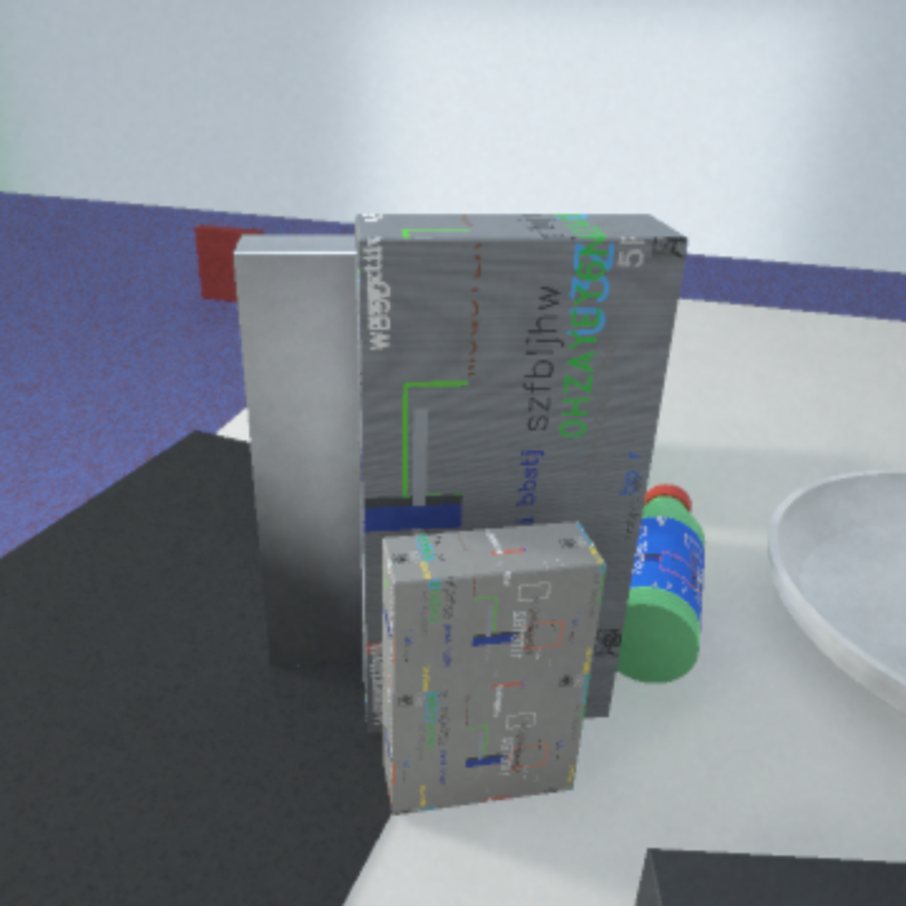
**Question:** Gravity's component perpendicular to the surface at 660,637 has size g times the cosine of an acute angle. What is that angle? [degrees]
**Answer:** 90°.

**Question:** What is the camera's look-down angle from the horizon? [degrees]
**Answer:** 28°.

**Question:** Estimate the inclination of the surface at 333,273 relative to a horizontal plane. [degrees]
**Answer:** 90°.

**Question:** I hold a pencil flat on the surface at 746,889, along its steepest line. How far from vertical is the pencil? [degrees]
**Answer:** 90°.

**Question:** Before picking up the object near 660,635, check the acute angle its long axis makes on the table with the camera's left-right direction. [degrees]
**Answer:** 73°.

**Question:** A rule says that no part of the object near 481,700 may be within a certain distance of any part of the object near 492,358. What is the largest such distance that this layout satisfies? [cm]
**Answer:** 1.0 centimeters.

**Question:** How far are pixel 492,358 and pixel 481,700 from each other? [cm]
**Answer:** 13.3 centimeters.

